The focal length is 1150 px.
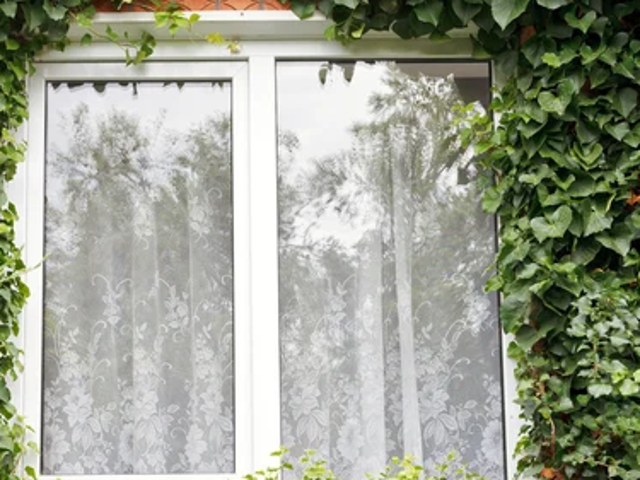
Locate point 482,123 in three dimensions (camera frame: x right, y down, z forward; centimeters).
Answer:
(49, -35, 353)

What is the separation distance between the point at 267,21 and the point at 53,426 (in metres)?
1.39

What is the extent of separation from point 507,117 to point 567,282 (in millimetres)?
523

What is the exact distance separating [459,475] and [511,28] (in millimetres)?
1346

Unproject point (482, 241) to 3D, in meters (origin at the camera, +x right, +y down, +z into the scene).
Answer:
(0.50, 0.01, 3.57)

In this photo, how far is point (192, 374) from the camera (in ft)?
11.3

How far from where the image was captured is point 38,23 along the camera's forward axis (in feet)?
11.1

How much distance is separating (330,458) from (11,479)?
931mm

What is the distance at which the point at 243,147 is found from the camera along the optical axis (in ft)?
11.7

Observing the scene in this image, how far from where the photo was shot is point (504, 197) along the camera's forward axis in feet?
11.3

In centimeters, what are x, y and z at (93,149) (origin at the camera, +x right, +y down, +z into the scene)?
(-71, -28, 356)

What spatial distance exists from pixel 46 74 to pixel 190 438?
1.21 meters

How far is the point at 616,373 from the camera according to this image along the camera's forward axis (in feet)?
10.4

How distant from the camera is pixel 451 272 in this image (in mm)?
3549

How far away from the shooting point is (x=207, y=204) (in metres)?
3.55

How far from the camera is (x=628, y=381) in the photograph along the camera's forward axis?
3163 millimetres

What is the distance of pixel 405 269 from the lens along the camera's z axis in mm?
3542

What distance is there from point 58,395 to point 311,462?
78cm
